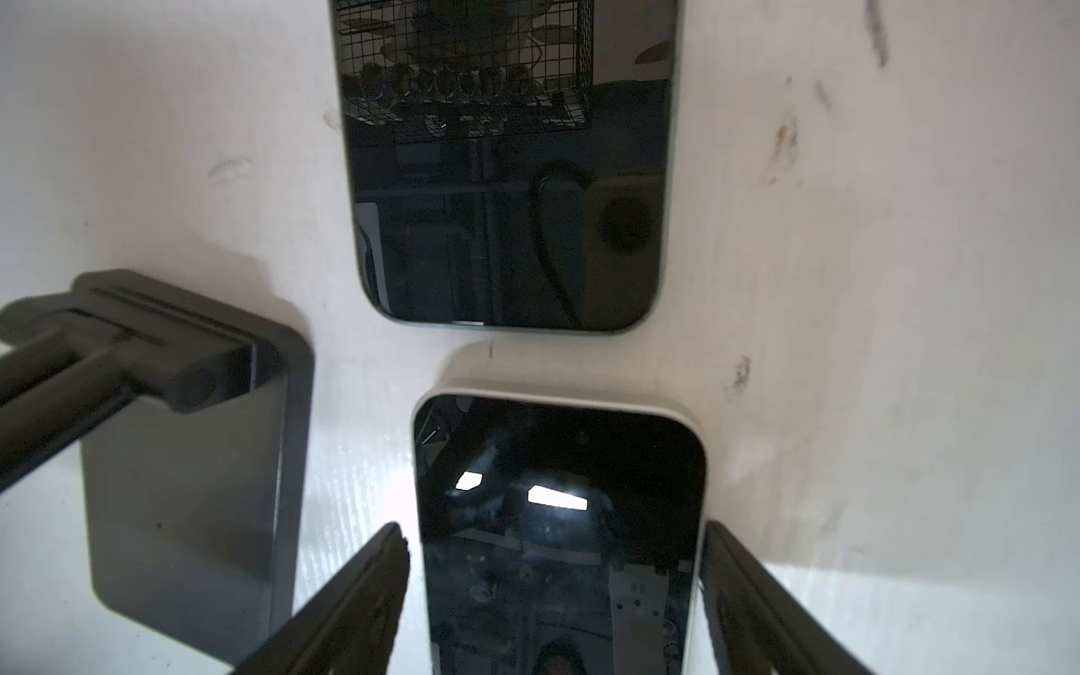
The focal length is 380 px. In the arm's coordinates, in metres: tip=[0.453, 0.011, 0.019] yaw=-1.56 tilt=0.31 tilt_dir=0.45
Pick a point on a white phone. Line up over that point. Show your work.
White phone: at (556, 444)
Where the gripper would land: (551, 545)
Gap right in the image ≈ 0.001 m
Gap up in the image ≈ 0.026 m
Image right, in the arm's axes = (cos(yaw), sin(yaw)) = (cos(-1.56), sin(-1.56)) = (0.011, -1.000)
Image up, in the arm's axes = (-sin(yaw), cos(yaw)) = (1.000, 0.011)
Move = gap right × image right + gap up × image up = 0.001 × (0.011, -1.000) + 0.026 × (1.000, 0.011) = (0.026, -0.001) m
Target = tip + move = (0.453, 0.011) + (0.026, -0.001) = (0.479, 0.010) m
Distance to move = √(0.026² + (-0.001)²) = 0.026 m
Lined up before moving (within 0.02 m)? 0.026 ≥ 0.02, so no
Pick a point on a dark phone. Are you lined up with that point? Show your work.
Dark phone: at (508, 175)
Where the gripper would land: (551, 545)
Gap right in the image ≈ -0.009 m
Gap up in the image ≈ 0.082 m
Image right, in the arm's axes = (cos(yaw), sin(yaw)) = (cos(-1.56), sin(-1.56)) = (0.011, -1.000)
Image up, in the arm's axes = (-sin(yaw), cos(yaw)) = (1.000, 0.011)
Move = gap right × image right + gap up × image up = -0.009 × (0.011, -1.000) + 0.082 × (1.000, 0.011) = (0.082, 0.010) m
Target = tip + move = (0.453, 0.011) + (0.082, 0.010) = (0.535, 0.021) m
Distance to move = √(0.082² + 0.010²) = 0.083 m
Lined up (within 0.02 m)? 0.083 ≥ 0.02, so no
